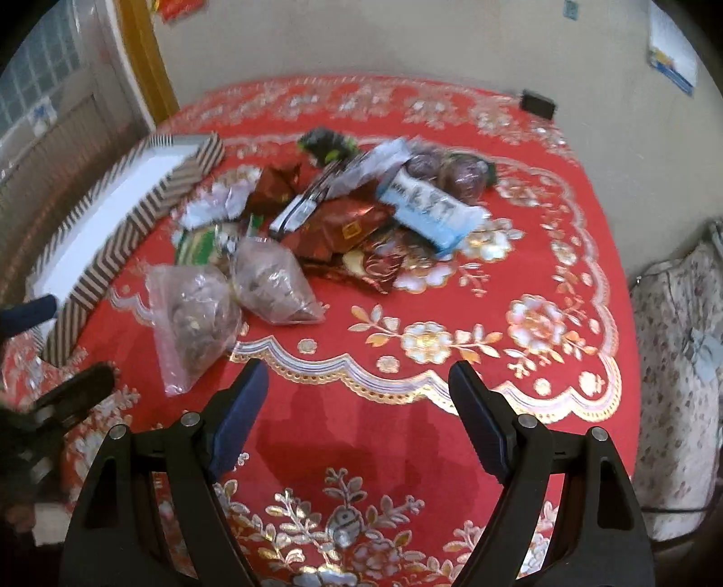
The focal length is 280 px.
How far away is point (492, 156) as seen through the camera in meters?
0.27

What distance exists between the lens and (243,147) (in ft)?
1.00

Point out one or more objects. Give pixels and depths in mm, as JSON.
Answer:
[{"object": "pale blue bar", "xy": [429, 210], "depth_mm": 185}]

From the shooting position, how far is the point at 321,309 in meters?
0.17

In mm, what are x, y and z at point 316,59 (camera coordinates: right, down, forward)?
(-93, -532, 449)

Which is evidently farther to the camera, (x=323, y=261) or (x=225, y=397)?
(x=323, y=261)

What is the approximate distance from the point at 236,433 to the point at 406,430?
0.10 metres

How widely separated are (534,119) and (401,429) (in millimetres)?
515

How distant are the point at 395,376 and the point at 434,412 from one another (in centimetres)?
3.2

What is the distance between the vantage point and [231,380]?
16.0 cm

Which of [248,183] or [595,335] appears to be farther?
[248,183]

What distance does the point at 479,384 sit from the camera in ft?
0.30

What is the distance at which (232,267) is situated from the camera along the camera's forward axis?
0.17 metres

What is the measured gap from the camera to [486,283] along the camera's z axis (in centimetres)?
18.4

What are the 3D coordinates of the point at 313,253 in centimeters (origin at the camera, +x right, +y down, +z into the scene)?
(-2.8, -2.8, 17.4)

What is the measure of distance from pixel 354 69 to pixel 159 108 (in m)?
0.60

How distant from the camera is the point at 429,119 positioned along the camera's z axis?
12.41 inches
